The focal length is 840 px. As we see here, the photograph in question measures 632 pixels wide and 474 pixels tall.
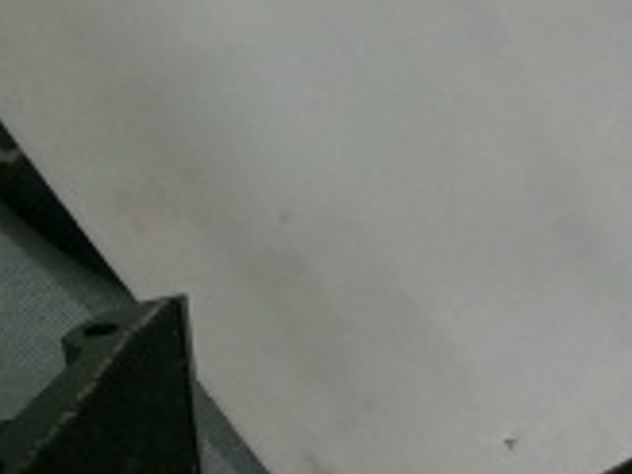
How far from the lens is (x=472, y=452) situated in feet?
0.544

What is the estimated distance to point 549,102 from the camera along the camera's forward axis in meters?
0.152

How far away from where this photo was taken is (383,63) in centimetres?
15.3

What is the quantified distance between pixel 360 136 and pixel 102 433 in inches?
3.45

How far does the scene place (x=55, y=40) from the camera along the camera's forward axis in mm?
157

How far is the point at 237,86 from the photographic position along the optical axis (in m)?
0.156

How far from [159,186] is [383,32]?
0.049m

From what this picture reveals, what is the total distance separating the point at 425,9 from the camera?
15.1cm

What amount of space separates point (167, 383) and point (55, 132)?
3.00 inches

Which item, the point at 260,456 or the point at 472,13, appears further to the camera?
the point at 260,456

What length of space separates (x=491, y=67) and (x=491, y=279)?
0.039m

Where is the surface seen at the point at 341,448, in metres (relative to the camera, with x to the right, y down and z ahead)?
(0.005, 0.043, 0.168)

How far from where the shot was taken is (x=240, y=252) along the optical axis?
0.531ft

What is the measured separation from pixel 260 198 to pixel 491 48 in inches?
1.98

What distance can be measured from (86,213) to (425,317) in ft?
0.217

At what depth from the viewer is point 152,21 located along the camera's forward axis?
15.5 cm

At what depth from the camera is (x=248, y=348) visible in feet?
0.542

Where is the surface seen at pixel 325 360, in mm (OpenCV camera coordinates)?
(2, 24, 165)

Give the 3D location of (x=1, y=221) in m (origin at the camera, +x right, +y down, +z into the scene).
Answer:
(-0.070, -0.003, 0.205)
